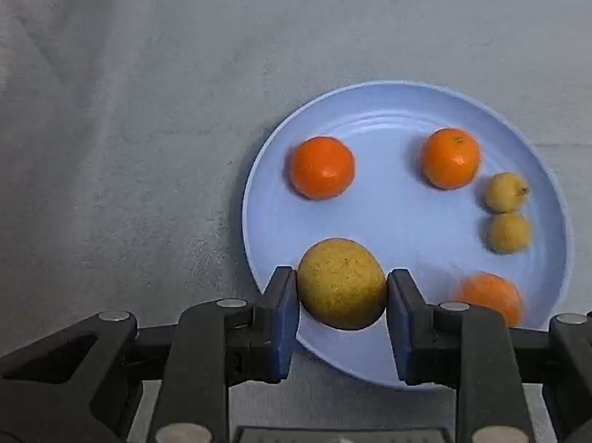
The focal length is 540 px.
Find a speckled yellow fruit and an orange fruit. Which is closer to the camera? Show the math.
Speckled yellow fruit: at (338, 276), depth ≈ 13.4 cm
Orange fruit: at (451, 155), depth ≈ 32.7 cm
Compare the depths: 13.4 < 32.7
Answer: speckled yellow fruit
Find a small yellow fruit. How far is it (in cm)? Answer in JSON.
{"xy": [503, 194], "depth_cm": 32.5}
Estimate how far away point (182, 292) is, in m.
0.286
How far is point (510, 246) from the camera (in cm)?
31.4
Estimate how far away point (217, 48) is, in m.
0.388
